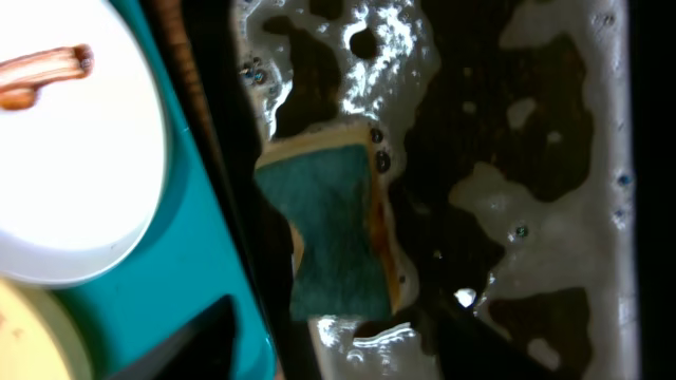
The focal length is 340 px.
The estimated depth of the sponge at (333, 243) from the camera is 168 mm.
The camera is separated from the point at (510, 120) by 163 mm.
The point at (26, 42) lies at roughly 191 mm from the camera.
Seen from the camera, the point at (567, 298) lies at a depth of 179 mm.
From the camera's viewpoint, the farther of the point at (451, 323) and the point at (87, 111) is the point at (87, 111).
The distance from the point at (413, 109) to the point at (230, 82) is 93 mm.
